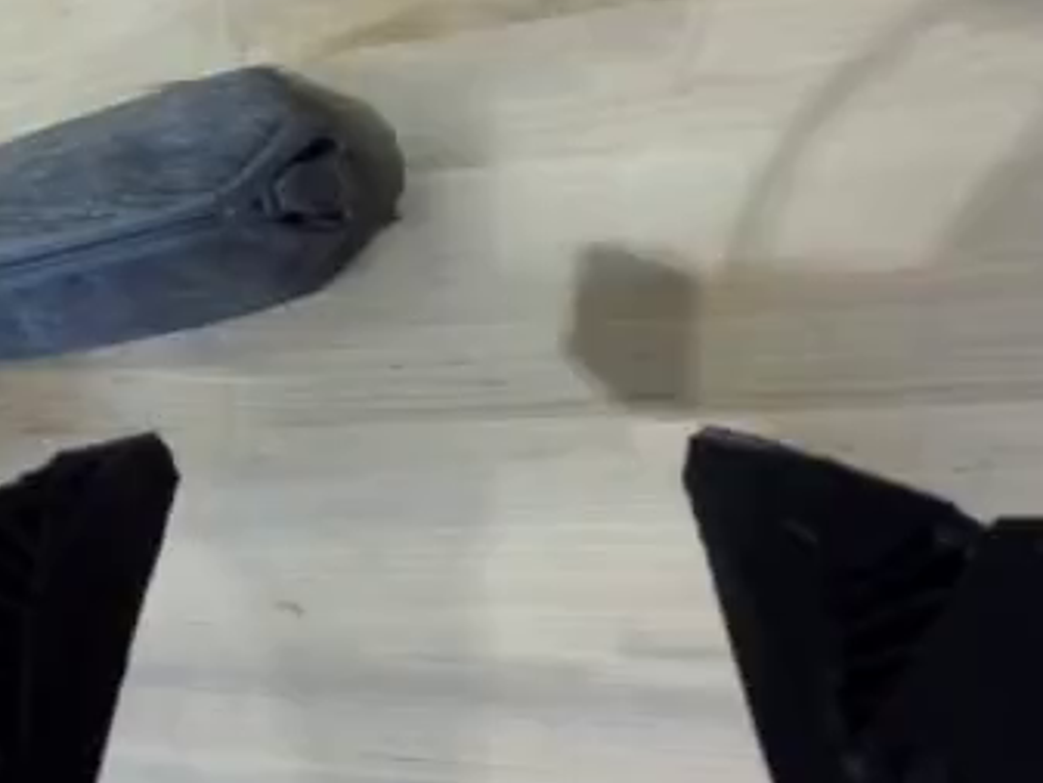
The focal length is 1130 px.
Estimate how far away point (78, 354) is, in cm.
47.6
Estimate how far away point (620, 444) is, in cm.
39.7
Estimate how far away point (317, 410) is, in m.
0.439
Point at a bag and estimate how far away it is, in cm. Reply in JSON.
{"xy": [184, 205], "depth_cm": 35.7}
